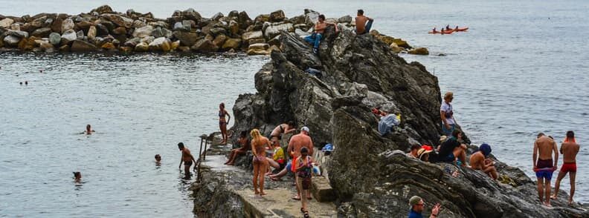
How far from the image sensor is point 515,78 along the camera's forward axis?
238 ft

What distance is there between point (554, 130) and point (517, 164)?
1096cm

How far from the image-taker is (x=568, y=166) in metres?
23.5

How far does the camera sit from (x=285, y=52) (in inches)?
1276

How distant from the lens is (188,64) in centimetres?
7881

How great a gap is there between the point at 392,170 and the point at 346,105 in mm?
5407

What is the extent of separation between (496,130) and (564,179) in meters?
12.8

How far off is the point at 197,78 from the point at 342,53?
38941 mm

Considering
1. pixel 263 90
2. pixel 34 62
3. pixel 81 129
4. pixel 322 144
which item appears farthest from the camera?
pixel 34 62

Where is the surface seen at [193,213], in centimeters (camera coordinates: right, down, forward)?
(-390, 404, 2852)

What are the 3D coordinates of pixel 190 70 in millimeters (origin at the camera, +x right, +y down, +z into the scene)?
(-10531, -3860, 74250)

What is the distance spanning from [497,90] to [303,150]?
48.2 metres

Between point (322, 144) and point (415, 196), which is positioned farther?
point (322, 144)

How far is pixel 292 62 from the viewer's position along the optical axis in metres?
32.1

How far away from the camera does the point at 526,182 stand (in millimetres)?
27031

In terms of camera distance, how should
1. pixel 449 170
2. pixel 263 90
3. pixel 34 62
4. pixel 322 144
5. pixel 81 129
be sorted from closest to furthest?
1. pixel 449 170
2. pixel 322 144
3. pixel 263 90
4. pixel 81 129
5. pixel 34 62

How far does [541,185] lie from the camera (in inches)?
925

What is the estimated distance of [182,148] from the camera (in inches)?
1326

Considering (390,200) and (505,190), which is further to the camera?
(505,190)

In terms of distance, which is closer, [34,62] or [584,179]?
[584,179]

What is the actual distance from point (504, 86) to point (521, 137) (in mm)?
23637

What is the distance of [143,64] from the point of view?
7819cm

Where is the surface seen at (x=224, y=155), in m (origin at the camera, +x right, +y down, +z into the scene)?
(-3.12, 2.06, 32.72)
